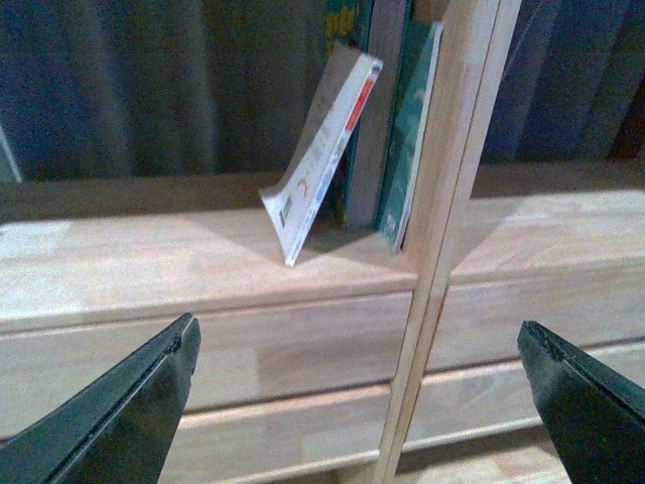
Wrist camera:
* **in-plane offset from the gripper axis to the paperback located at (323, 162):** 1 cm to the left / 5 cm down
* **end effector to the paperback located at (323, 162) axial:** 29 cm
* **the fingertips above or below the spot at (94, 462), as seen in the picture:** above
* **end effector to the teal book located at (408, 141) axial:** 31 cm
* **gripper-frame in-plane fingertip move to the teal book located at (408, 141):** 8 cm to the right / 4 cm down
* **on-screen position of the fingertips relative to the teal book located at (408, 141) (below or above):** below
